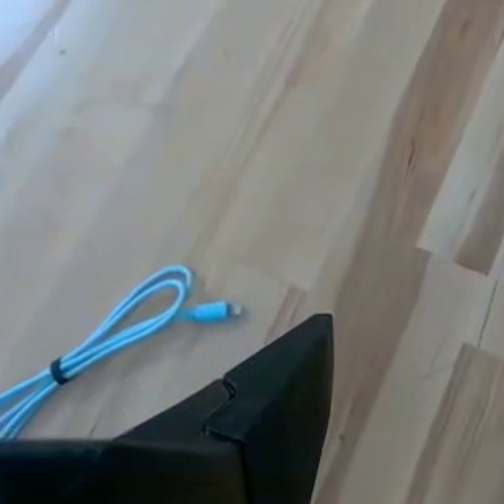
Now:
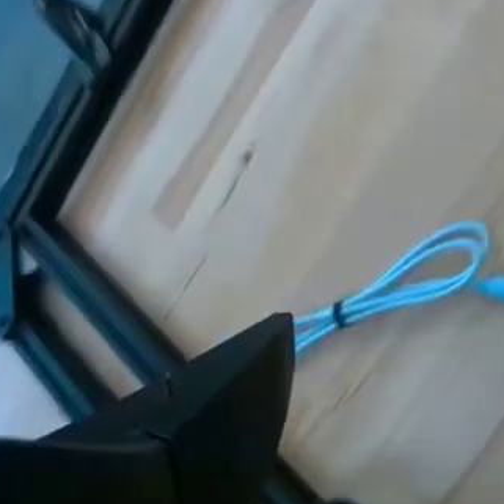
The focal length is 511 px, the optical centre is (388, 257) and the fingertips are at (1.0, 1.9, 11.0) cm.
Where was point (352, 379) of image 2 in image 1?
[78, 432]
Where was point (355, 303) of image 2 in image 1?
[75, 356]
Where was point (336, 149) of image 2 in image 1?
[40, 225]
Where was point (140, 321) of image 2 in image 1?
out of view
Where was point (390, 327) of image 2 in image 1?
[109, 373]
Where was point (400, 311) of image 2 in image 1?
[120, 353]
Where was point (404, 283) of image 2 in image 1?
[120, 328]
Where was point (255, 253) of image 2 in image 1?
out of view
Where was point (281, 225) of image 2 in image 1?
out of view
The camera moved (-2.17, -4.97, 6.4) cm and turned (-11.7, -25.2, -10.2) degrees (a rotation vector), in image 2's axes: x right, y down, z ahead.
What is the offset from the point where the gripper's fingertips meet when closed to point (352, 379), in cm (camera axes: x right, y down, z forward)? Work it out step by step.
Same point in image 1: (78, 432)
Lens distortion: small
Corrected for the turn = (78, 432) rotated by (11.7, 25.2, 10.2) degrees = (327, 275)
Disparity in y = 275 - 379 = -104 px
Pixels from centre = 275 - 257 = 18 px
Depth = (focal length · move down - pixels from centre · move ahead) / disparity = (511 · (-4.97) - 18 · 6.4) / (-104) = (-2539.67 - 115.2) / (-104) = -2654.87 / (-104) = 25.5 cm
Right of the camera = (x - centre x) · depth / focal length = (352 - 388) · 25.5 / 511 = -1.8 cm
Down from the camera = (y - centre y) · depth / focal length = (379 - 257) · 25.5 / 511 = 6.1 cm
From the fingertips = (right, down, depth) - fingertips = (-1.8, 6.1, 25.5) - (1.0, 1.9, 11.0) = (-2.8, 4.2, 14.5) cm
Between the fingers? no
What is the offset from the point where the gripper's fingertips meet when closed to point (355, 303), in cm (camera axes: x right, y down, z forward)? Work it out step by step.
Same point in image 1: (75, 356)
Lens distortion: small
Corrected for the turn = (75, 356) rotated by (11.7, 25.2, 10.2) degrees = (331, 213)
Disparity in y = 213 - 303 = -90 px
Pixels from centre = 213 - 257 = -44 px
Depth = (focal length · move down - pixels from centre · move ahead) / disparity = (511 · (-4.97) - (-44) · 6.4) / (-90) = (-2539.67 - (-281.6)) / (-90) = -2258.07 / (-90) = 25.1 cm
Right of the camera = (x - centre x) · depth / focal length = (355 - 388) · 25.1 / 511 = -1.6 cm
Down from the camera = (y - centre y) · depth / focal length = (303 - 257) · 25.1 / 511 = 2.3 cm
From the fingertips = (right, down, depth) - fingertips = (-1.6, 2.3, 25.1) - (1.0, 1.9, 11.0) = (-2.6, 0.4, 14.1) cm
Between the fingers? no
